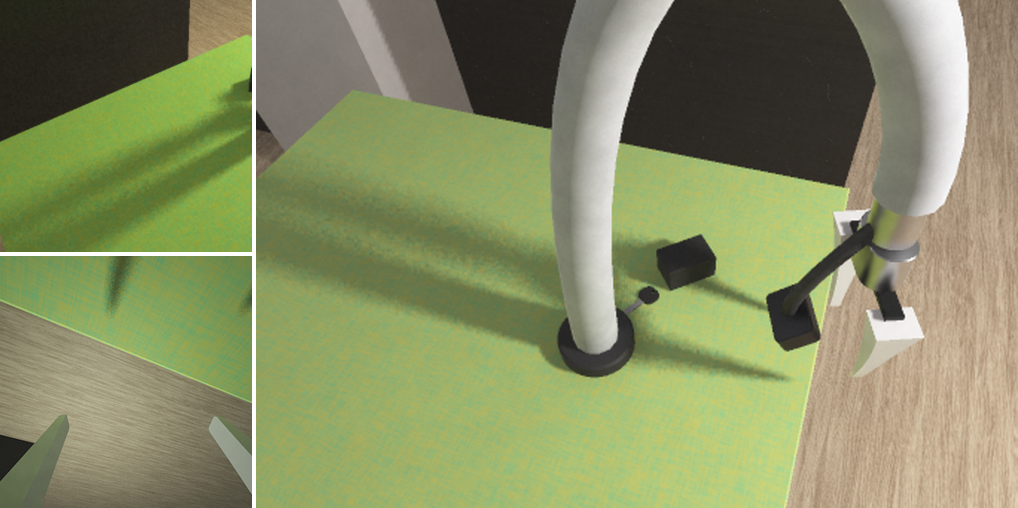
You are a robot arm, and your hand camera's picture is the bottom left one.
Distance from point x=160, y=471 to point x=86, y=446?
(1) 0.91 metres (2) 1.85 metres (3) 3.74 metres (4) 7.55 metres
(1)
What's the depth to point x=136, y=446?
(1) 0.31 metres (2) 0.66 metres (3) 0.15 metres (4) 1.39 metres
(4)
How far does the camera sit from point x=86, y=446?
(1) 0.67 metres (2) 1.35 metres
(2)
